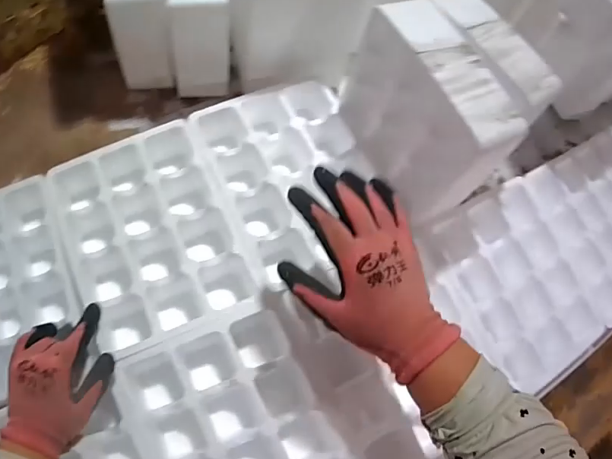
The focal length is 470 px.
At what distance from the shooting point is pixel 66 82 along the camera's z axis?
24.85 inches

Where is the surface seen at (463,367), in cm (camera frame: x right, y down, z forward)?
(12.0, 10.2, 32.7)

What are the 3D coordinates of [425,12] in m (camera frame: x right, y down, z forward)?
(0.124, -0.219, 0.429)

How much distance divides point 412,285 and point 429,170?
170 millimetres

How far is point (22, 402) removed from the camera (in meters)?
0.357

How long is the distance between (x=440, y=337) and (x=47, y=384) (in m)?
0.341

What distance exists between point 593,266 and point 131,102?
68.9 centimetres

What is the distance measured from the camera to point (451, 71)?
40.1 cm

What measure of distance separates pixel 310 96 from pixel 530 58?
280 millimetres

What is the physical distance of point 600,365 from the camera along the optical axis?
1517 millimetres

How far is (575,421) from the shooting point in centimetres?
142.9

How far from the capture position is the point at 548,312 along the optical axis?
52.0cm

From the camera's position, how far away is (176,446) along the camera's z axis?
0.478m

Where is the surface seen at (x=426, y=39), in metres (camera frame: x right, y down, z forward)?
(0.117, -0.181, 0.412)

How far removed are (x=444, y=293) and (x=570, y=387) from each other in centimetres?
141.0

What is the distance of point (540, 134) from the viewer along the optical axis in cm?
70.3

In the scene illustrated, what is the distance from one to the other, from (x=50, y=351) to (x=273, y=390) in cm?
24.9

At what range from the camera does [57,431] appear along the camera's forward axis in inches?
13.90
